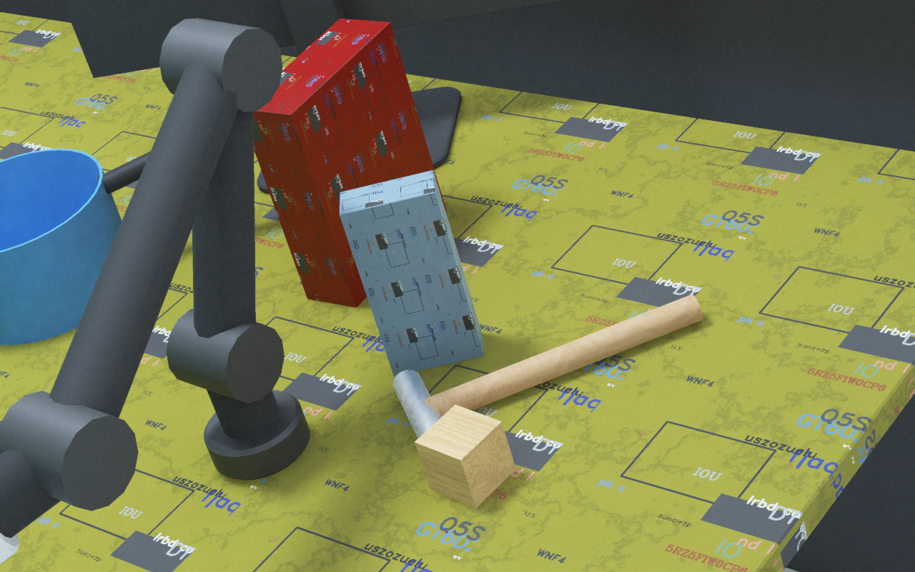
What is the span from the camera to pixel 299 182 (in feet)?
6.022

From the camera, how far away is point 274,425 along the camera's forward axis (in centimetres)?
172.2

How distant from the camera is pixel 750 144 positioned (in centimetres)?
197.2

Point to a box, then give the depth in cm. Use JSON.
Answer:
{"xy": [412, 272], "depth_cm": 173.3}

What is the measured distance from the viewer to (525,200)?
199.1cm

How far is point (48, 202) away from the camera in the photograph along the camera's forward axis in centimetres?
213.2

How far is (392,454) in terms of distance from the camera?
1.704 m

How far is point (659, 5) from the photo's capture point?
2.090m

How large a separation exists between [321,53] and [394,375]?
325mm

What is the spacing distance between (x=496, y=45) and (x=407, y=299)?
24.35 inches

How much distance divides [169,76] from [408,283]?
28.9cm

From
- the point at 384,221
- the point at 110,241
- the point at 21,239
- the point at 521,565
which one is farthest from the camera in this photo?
the point at 21,239

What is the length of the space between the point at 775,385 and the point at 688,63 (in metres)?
0.568

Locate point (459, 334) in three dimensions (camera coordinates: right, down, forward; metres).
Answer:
(0.002, 0.044, 1.773)

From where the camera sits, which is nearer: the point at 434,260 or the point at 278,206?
the point at 434,260

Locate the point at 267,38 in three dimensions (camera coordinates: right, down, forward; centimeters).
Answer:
(-15.8, -20.6, 160.8)

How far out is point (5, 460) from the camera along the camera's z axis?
4.542 feet

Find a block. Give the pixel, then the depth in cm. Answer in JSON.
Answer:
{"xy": [465, 455], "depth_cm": 159.2}

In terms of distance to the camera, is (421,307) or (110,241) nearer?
(421,307)
